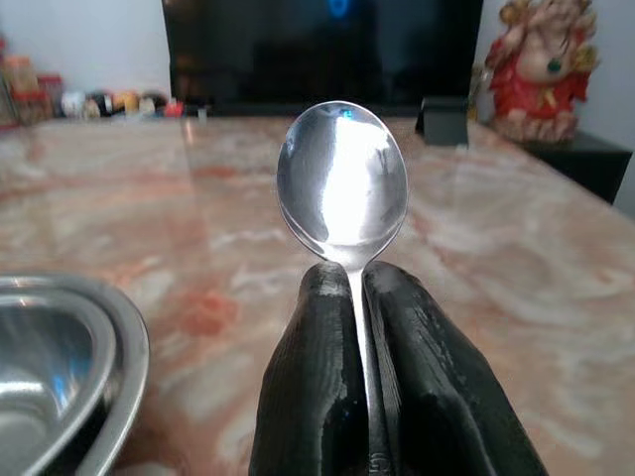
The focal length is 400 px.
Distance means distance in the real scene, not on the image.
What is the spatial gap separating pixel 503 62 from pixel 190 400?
1.458 meters

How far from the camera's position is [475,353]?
2.58 inches

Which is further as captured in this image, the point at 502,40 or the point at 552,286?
the point at 502,40

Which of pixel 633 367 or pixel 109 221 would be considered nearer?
pixel 633 367

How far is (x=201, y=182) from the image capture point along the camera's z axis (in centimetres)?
46.0

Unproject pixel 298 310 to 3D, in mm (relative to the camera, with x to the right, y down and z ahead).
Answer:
(-4, 16, 79)

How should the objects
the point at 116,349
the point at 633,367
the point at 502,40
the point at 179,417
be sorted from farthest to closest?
the point at 502,40 > the point at 633,367 > the point at 179,417 > the point at 116,349

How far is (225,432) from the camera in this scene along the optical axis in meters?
0.174

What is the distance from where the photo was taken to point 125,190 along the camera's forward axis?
0.440m

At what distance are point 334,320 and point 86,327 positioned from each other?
0.453ft

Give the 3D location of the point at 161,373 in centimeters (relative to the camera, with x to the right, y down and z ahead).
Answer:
(-7.9, 7.2, 20.3)

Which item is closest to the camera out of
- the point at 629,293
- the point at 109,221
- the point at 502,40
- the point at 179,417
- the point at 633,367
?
the point at 179,417

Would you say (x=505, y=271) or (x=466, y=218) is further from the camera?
(x=466, y=218)

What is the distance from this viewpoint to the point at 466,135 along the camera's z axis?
605 mm

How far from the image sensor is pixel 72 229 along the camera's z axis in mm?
355

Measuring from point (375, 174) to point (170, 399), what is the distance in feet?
0.478

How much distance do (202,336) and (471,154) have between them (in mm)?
468

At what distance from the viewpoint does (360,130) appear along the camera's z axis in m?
0.127

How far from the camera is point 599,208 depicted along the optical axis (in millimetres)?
392

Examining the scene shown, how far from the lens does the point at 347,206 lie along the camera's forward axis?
123mm

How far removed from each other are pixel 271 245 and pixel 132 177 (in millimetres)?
256

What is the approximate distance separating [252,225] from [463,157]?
33.4 cm

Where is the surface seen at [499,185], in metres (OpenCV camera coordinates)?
(0.205, -0.050, 0.449)
